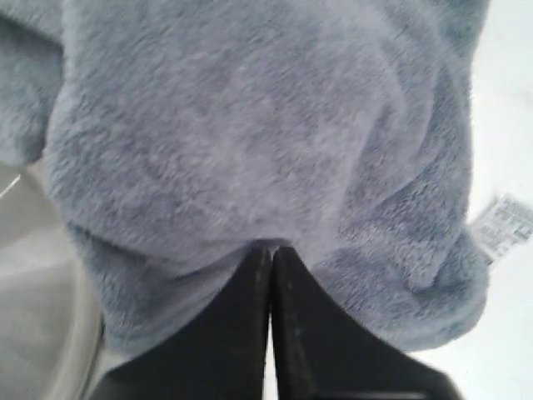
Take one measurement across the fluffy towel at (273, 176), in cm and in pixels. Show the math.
True span ≈ 19.5 cm
Opposite edges: (47, 176), (470, 176)
Apparent span = 470 - 47 = 423 px
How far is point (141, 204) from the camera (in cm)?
16.1
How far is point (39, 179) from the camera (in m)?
0.254
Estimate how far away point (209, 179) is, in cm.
15.5
